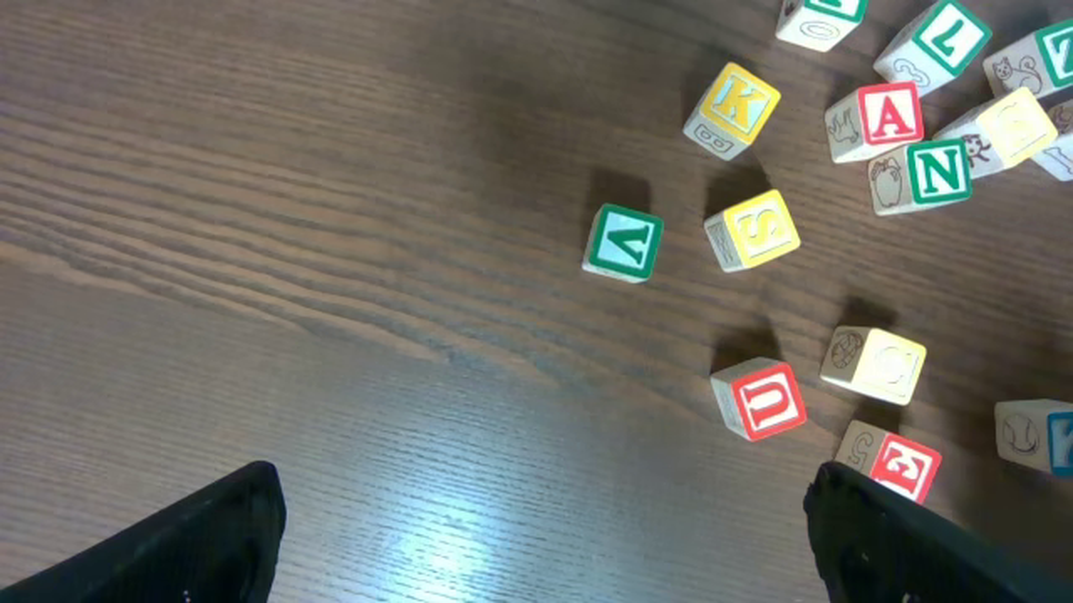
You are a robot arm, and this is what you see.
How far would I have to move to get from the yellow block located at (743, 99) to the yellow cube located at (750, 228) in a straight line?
The segment joining the yellow block located at (743, 99) and the yellow cube located at (750, 228) has a length of 6.2 cm.

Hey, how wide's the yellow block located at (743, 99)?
Width-wise, the yellow block located at (743, 99) comes in at 3.1 cm.

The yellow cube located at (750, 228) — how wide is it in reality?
The breadth of the yellow cube located at (750, 228) is about 3.9 cm.

